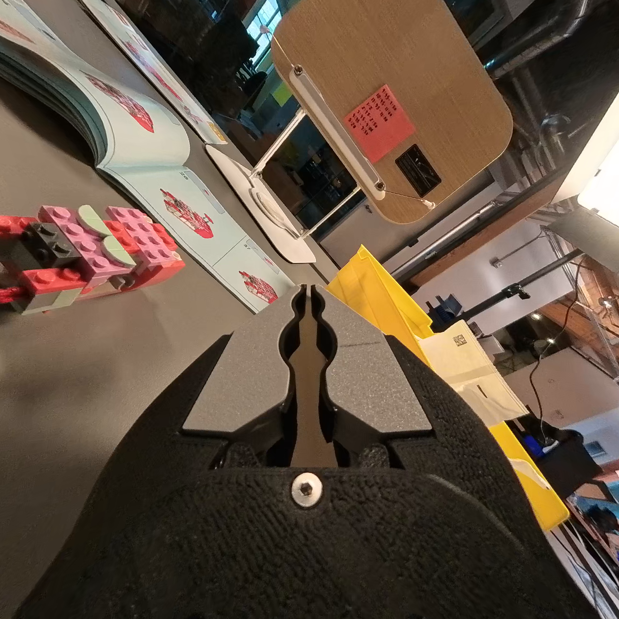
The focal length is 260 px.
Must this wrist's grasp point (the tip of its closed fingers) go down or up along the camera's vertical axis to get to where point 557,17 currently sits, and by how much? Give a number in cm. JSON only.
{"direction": "up", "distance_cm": 205.8}

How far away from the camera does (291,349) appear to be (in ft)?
0.356

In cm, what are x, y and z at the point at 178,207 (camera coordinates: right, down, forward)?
(-11.9, -9.2, 23.5)

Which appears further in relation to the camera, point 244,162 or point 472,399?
point 244,162

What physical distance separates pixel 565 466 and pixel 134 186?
2353 mm

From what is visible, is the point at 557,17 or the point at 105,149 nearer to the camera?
the point at 105,149

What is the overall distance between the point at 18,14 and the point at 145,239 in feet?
0.913

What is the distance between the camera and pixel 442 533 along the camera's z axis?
0.044 metres

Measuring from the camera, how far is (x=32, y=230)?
9.3 cm

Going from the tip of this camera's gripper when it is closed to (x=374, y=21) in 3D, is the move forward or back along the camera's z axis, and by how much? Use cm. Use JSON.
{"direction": "forward", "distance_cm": 20.9}

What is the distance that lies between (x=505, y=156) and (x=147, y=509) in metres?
4.535

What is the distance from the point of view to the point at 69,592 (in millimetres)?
41

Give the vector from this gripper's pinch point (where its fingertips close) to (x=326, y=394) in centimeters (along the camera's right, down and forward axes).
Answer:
(0.5, 3.8, -7.9)

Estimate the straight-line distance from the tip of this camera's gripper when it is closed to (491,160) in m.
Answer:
0.423

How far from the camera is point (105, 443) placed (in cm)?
10.2

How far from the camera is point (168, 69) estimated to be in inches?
18.84

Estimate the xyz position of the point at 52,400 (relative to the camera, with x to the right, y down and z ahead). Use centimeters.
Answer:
(-9.6, 3.4, 9.7)

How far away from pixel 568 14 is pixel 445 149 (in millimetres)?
2762

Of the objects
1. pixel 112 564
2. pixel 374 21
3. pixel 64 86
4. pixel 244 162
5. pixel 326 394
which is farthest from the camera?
pixel 244 162

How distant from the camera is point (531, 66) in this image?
2.405m

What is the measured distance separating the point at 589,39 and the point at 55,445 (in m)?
3.893

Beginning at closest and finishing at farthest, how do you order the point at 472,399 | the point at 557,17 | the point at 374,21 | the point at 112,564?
the point at 112,564
the point at 472,399
the point at 374,21
the point at 557,17

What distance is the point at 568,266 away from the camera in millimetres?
4058

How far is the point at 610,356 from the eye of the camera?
4.885 meters

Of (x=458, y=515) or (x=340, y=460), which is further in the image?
(x=340, y=460)

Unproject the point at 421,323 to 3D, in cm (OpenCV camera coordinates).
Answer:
(19.5, 2.5, 45.3)

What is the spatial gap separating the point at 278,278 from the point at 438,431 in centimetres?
27.8
